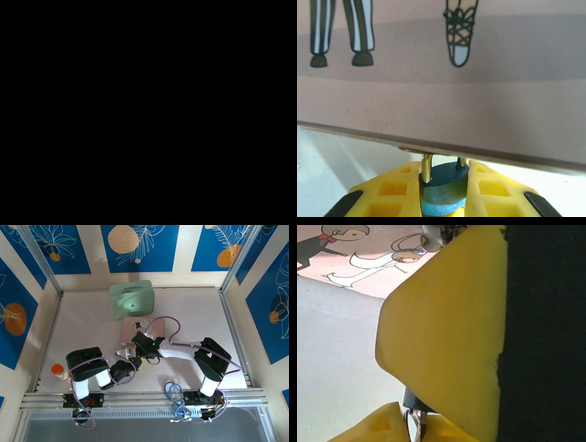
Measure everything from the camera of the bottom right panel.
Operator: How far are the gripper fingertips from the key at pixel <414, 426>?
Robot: 14 millimeters
